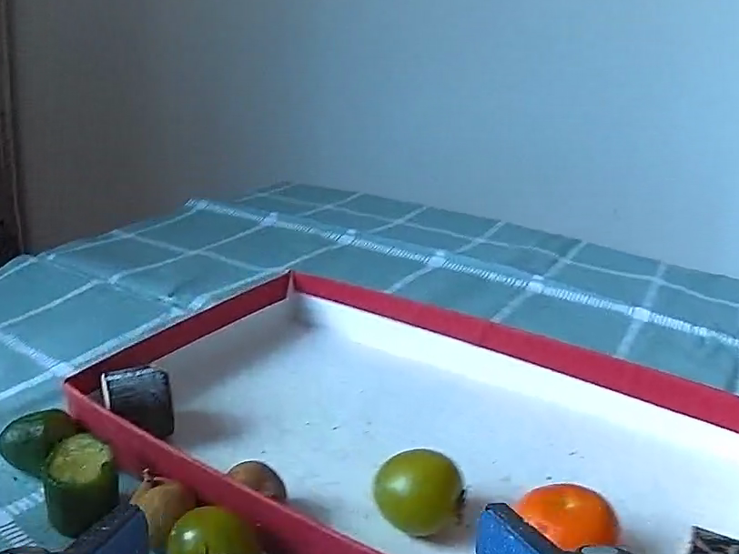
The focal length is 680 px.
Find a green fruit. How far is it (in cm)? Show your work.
Pixel: (419, 492)
Edges: (382, 515), (456, 467)
Size in the image = √((456 − 382)² + (515 − 467)²) = 88 px
Physical size ≈ 3.4 cm
Depth = focal length × physical size ÷ size in the image = 680 × 3.4 ÷ 88 = 26.3 cm
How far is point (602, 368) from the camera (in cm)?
34.4
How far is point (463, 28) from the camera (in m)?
0.81
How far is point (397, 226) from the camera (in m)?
0.68
